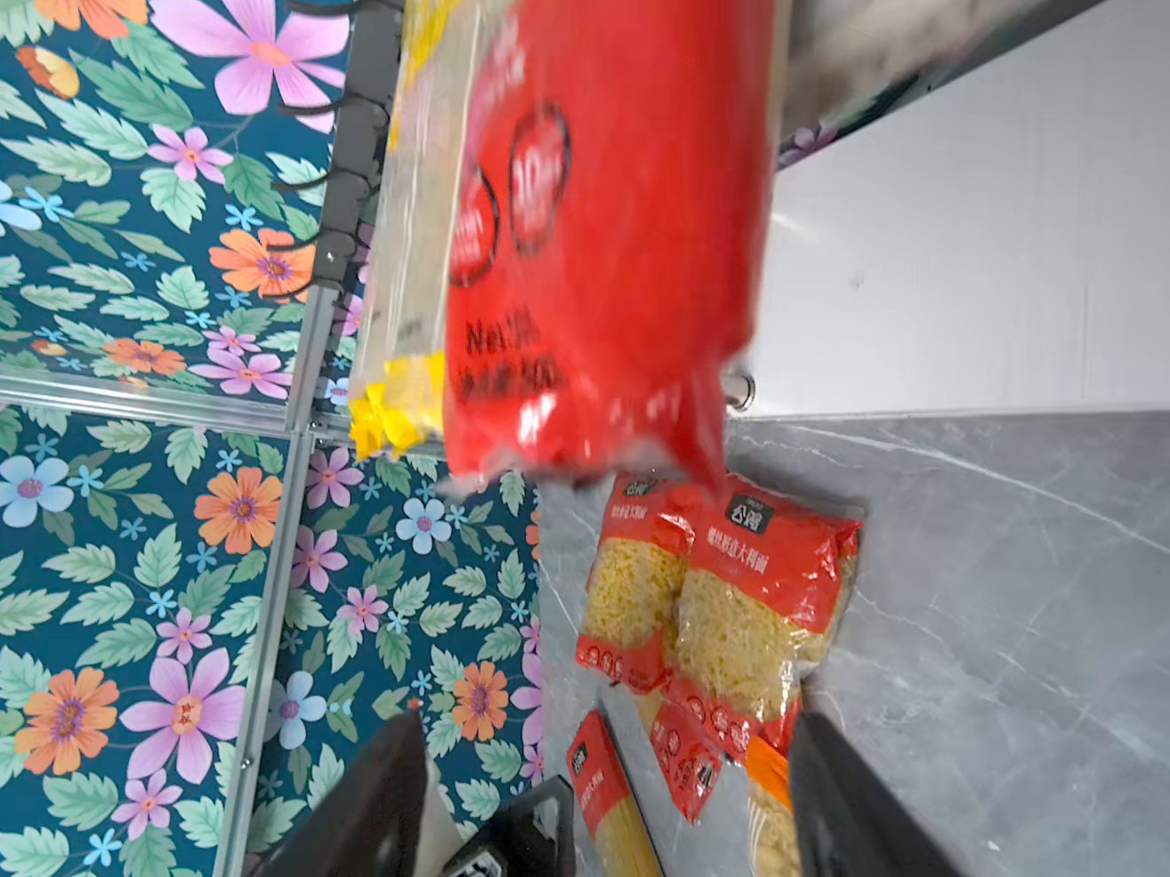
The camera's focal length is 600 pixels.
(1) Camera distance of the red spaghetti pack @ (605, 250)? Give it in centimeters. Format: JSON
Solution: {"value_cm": 7.8}
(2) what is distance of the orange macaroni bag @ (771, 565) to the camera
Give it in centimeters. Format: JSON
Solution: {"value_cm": 47.0}
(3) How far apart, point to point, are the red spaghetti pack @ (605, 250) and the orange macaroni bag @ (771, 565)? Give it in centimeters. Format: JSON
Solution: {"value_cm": 43.7}
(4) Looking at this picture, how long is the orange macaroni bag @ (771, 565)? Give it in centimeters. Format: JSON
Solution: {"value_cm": 20.9}
